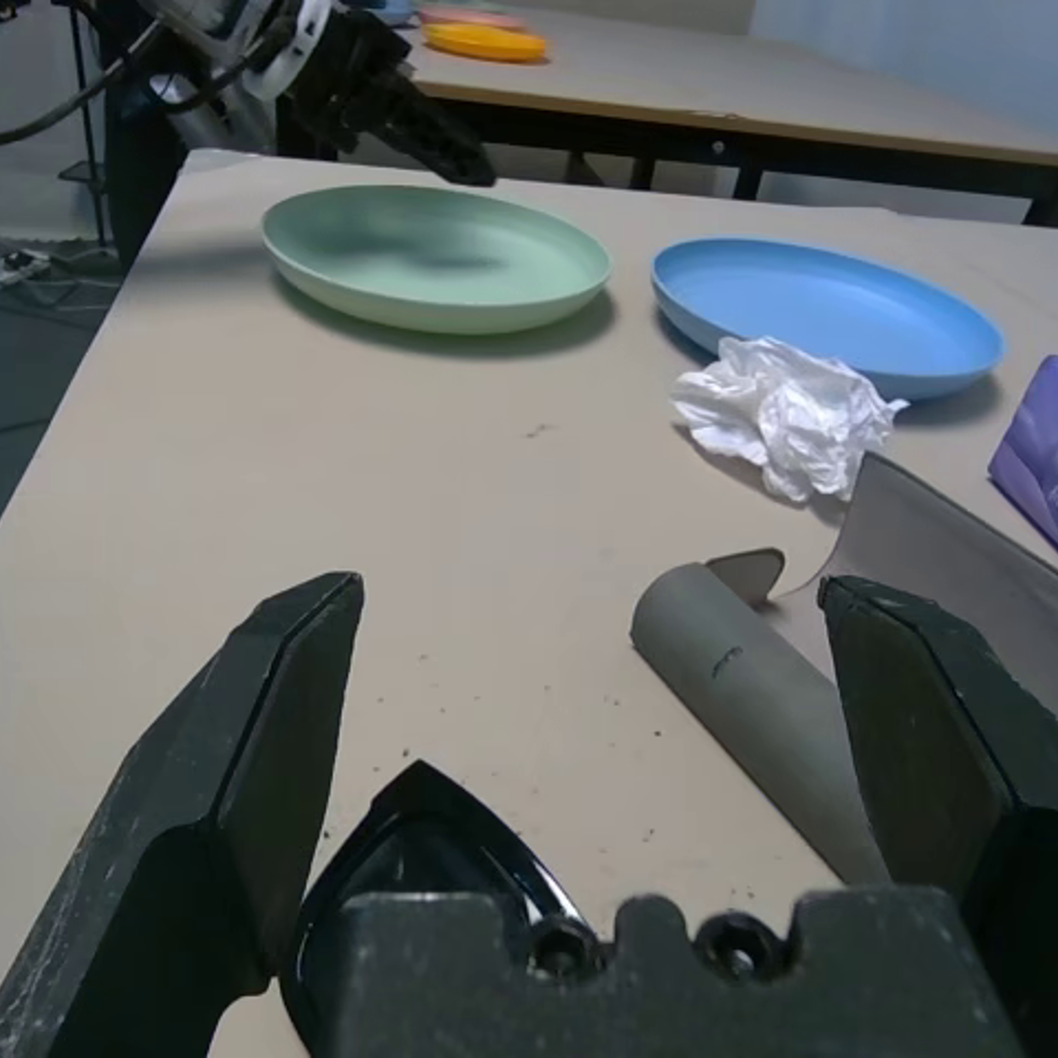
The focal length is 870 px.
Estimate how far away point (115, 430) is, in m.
0.312
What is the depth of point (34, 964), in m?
0.065
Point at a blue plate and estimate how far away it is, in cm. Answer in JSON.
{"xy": [840, 307], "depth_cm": 51.8}
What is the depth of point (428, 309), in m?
0.396
